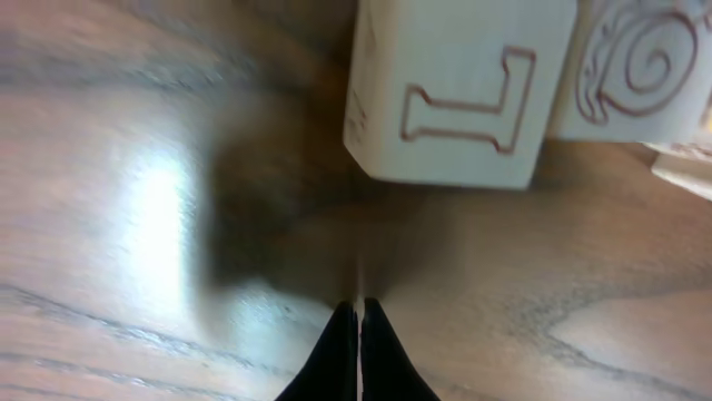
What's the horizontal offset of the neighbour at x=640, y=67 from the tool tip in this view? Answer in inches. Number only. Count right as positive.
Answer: 1.9
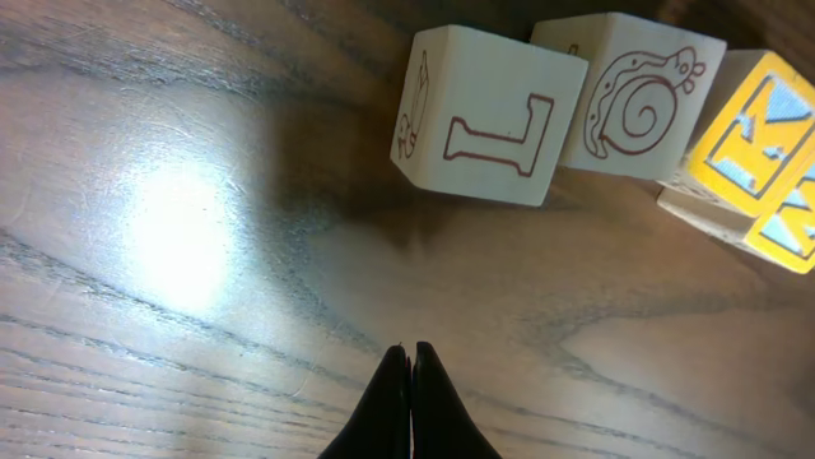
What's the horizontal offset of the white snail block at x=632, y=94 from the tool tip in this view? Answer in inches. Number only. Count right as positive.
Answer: 1.8
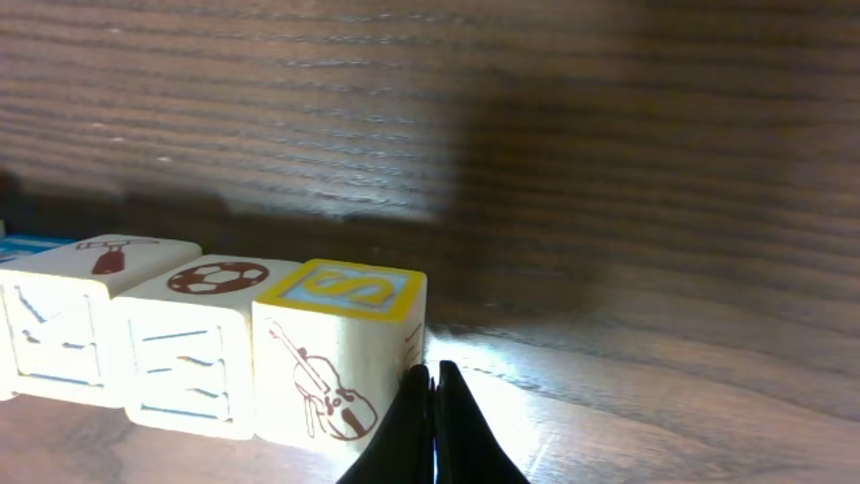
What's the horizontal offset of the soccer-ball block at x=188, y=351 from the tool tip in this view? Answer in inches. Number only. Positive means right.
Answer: -1.9
